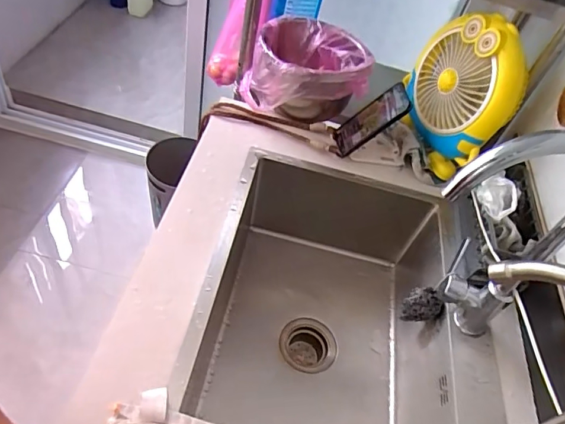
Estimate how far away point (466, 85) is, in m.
0.804
